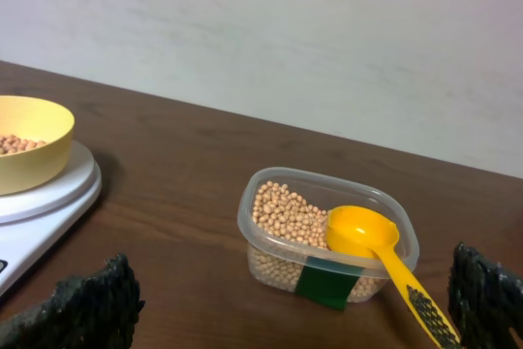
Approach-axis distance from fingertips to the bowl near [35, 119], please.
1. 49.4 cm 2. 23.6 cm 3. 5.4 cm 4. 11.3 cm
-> 2.
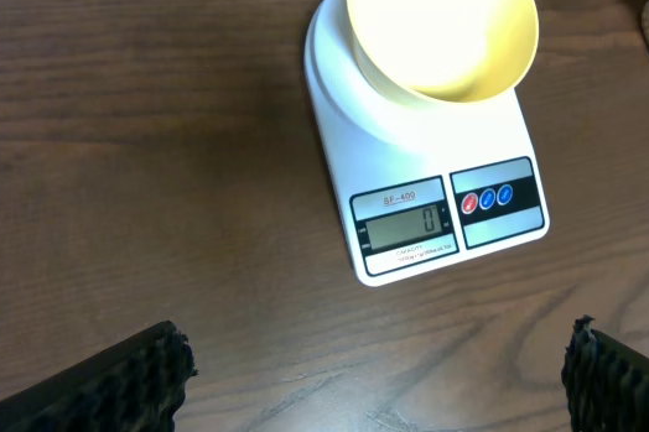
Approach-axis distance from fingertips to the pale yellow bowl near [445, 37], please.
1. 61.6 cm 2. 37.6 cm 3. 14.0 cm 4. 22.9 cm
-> 4.
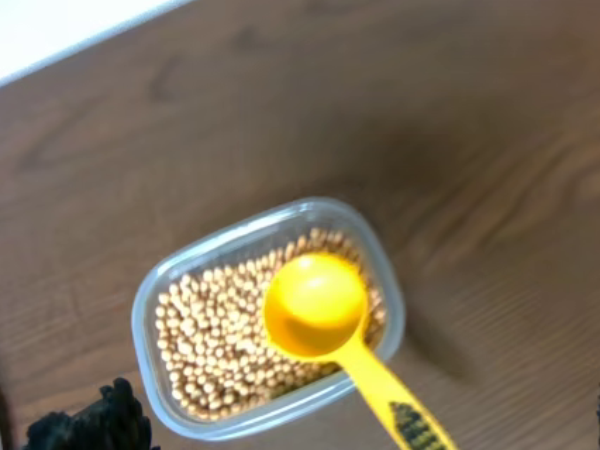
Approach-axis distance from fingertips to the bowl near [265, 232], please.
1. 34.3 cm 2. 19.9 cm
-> 2.
